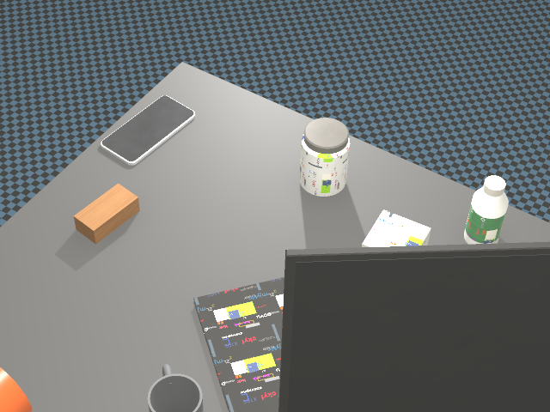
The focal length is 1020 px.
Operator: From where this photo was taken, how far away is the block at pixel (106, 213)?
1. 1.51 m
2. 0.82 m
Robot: 1
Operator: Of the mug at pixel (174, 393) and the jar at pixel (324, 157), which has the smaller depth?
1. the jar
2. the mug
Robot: 2
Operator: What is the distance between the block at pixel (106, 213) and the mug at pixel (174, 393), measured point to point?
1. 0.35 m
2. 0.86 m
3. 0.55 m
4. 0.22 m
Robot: 1
